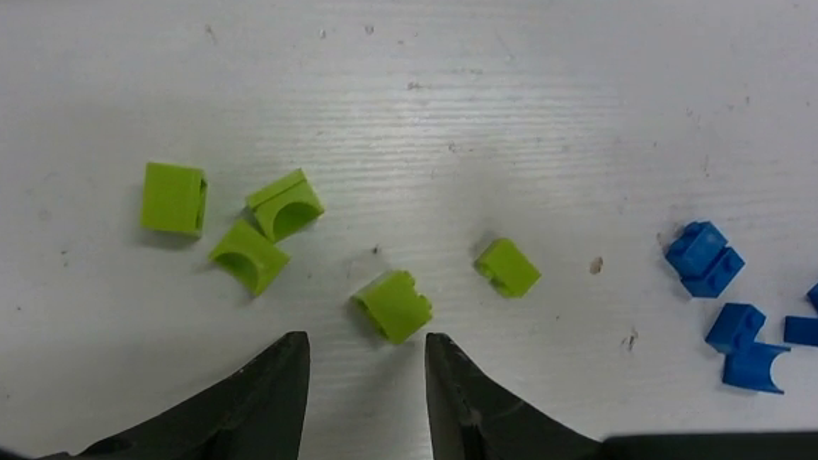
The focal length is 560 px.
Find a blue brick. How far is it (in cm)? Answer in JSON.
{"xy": [733, 333], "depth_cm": 17.6}
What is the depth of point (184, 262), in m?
0.15
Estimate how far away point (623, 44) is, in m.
0.17
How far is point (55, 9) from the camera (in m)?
0.14
